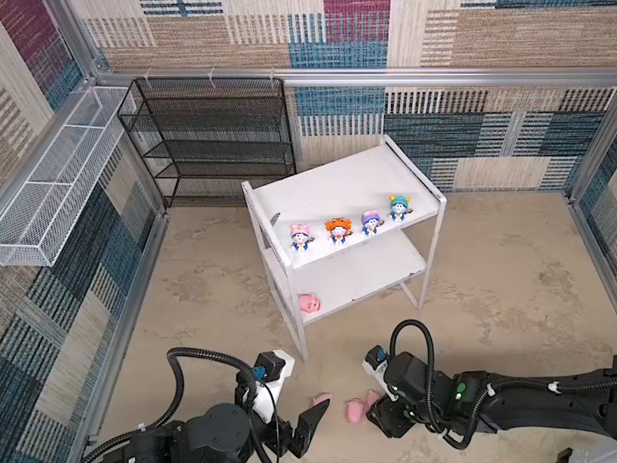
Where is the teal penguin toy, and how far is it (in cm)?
(399, 205), 70.1 cm
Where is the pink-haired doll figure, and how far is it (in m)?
(299, 237), 0.666 m
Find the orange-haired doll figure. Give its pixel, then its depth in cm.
(338, 228), 67.1 cm
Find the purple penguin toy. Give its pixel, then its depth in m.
(370, 220), 0.683 m
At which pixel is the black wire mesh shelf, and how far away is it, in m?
(200, 140), 1.119 m
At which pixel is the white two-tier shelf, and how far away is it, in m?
(341, 229), 0.672 m
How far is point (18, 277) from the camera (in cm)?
74.2
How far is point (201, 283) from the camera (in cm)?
105.9
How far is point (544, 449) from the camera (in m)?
0.82
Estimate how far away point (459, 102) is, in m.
1.06
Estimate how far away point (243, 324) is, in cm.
98.8
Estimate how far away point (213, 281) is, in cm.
106.9
